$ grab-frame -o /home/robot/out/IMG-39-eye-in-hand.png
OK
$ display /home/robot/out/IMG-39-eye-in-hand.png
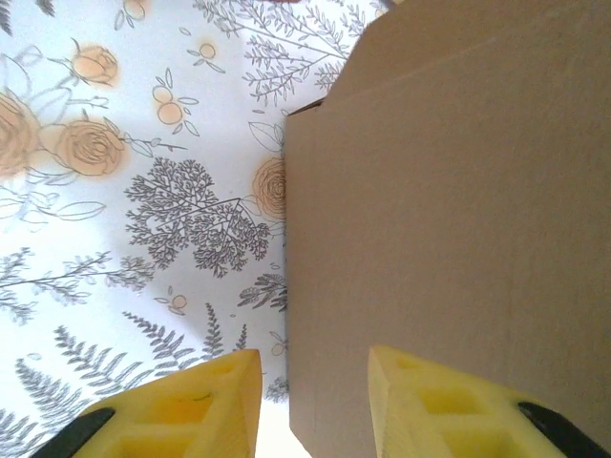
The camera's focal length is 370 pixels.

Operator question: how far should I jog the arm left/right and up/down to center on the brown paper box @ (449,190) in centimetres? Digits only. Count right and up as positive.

[+3.9, +3.4]

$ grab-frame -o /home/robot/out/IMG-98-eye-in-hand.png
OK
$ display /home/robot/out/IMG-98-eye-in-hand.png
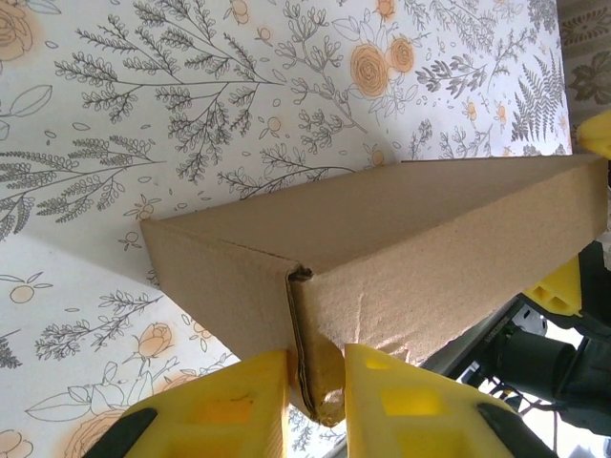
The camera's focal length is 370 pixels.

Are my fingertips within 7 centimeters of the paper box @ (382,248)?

yep

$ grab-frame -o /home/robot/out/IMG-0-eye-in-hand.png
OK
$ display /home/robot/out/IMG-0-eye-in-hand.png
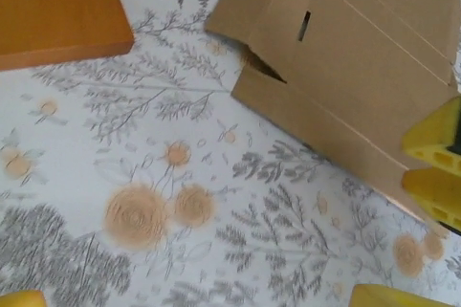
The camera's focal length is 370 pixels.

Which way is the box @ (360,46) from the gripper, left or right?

right

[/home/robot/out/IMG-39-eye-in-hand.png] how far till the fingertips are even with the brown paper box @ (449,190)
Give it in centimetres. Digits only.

3.4

